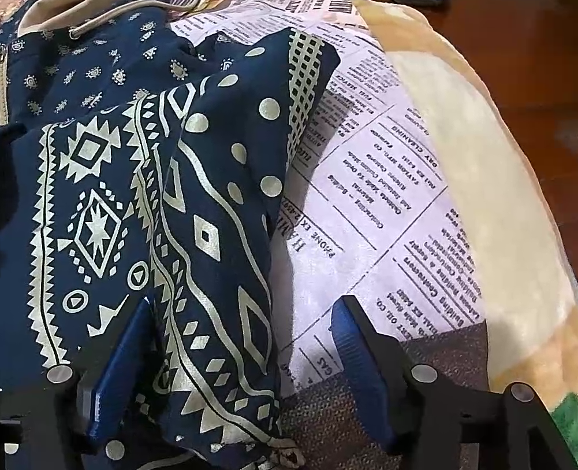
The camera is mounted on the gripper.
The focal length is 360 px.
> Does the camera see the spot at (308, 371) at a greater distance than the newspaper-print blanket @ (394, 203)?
no
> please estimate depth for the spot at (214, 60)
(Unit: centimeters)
~15.5 cm
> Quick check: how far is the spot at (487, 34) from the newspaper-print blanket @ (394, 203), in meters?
~1.276 m
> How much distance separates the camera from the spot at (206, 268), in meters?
~0.105 m
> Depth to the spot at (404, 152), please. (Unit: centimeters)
~15.0 cm
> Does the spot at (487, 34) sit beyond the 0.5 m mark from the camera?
yes
